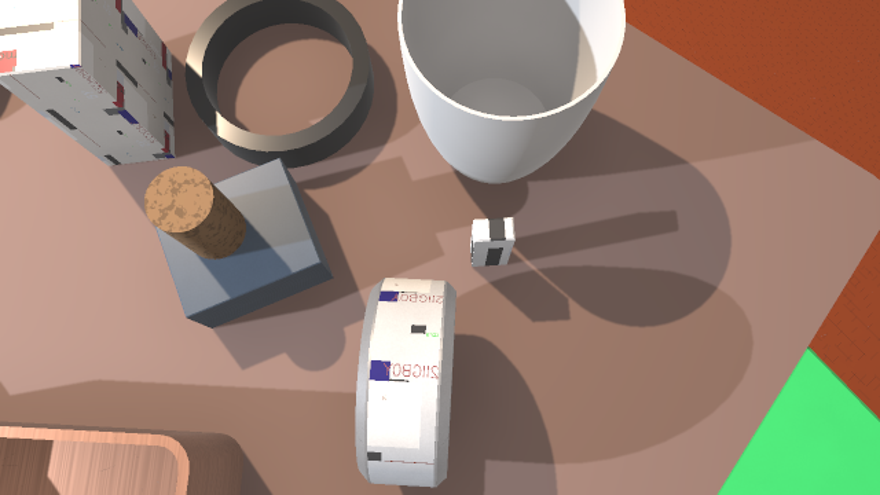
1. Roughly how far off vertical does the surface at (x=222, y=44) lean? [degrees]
0
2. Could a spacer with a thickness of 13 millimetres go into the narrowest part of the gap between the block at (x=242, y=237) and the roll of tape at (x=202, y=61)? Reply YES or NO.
NO.
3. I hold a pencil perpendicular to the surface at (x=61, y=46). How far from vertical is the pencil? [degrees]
0
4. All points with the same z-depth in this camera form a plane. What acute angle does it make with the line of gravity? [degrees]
76
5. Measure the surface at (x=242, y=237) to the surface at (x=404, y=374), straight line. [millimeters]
111
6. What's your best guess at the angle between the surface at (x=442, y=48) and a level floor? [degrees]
81
